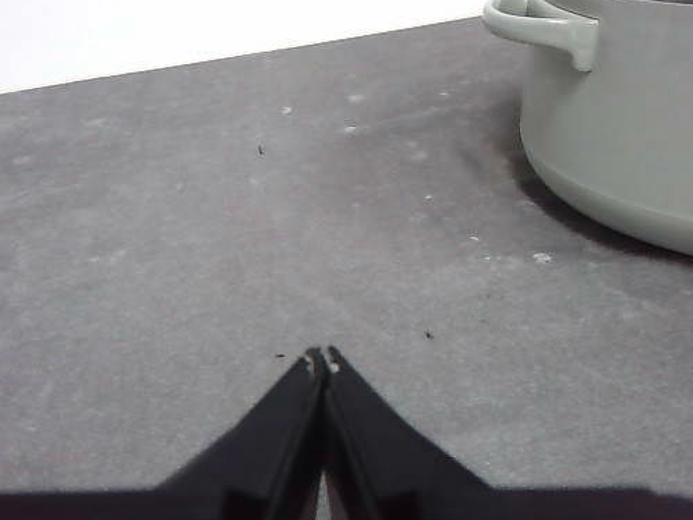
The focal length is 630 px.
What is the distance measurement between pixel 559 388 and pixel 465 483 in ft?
0.686

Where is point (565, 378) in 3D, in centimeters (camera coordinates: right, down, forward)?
(9.4, 5.1, 27.9)

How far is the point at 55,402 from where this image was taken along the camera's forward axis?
0.296 meters

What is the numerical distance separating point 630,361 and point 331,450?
217 mm

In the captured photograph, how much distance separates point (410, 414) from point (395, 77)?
42.2 centimetres

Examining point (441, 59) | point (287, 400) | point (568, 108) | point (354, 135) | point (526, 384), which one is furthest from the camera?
point (441, 59)

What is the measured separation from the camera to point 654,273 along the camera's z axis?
1.083ft

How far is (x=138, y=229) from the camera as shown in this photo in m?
0.419

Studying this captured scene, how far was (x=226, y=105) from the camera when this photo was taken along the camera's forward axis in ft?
1.964

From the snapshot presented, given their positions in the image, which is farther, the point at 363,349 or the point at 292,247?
the point at 292,247

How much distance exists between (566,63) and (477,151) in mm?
146

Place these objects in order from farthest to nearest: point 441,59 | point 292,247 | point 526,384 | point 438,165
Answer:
point 441,59 > point 438,165 > point 292,247 > point 526,384

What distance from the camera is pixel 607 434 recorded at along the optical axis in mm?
254

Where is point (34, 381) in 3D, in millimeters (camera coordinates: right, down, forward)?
(-154, 60, 309)

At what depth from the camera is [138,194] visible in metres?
0.462

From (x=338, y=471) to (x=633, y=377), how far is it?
21.3cm

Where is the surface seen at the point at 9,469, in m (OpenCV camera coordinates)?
(-0.143, 0.088, 0.266)

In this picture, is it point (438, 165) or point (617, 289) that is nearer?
point (617, 289)

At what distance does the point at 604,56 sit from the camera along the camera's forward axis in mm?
300

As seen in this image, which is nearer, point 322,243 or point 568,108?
point 568,108

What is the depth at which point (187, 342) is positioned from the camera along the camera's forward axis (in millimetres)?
322

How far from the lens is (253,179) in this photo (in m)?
0.463

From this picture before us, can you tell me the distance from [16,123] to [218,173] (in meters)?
0.279
